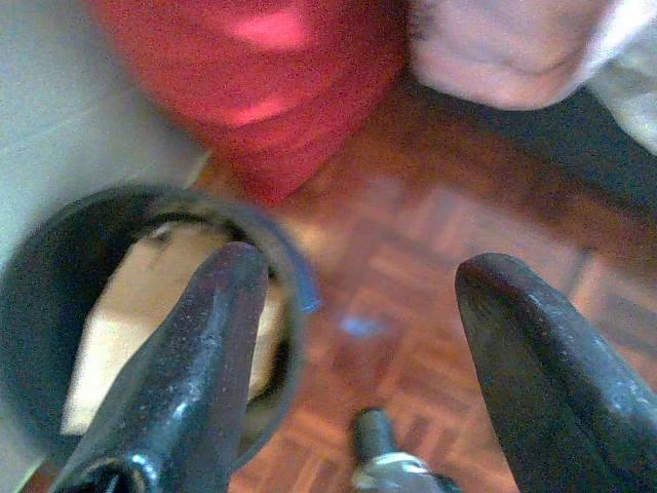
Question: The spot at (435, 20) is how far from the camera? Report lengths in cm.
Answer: 48.1 centimeters

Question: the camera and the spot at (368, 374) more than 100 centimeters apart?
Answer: No

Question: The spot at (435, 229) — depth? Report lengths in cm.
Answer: 70.1 centimeters

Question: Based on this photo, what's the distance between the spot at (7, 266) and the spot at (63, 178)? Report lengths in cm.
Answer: 10.6 centimeters

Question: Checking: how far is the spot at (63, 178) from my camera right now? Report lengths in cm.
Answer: 43.2 centimeters

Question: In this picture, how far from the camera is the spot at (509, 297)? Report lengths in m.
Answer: 0.079 meters

